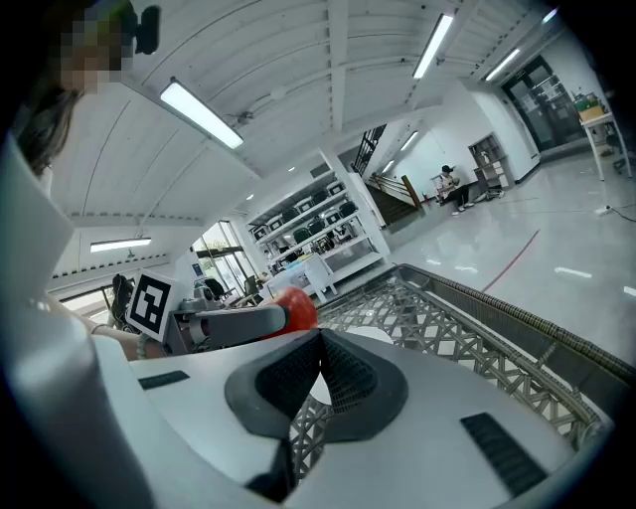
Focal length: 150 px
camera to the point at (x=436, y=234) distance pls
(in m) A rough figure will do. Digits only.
2.5

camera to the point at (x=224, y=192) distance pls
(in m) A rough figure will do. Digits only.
2.9

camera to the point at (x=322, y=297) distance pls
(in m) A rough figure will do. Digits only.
1.7

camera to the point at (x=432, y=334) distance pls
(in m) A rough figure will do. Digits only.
0.2

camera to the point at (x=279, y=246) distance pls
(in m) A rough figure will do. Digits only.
3.2

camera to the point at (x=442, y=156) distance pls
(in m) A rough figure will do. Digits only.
3.4

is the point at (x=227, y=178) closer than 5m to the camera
yes

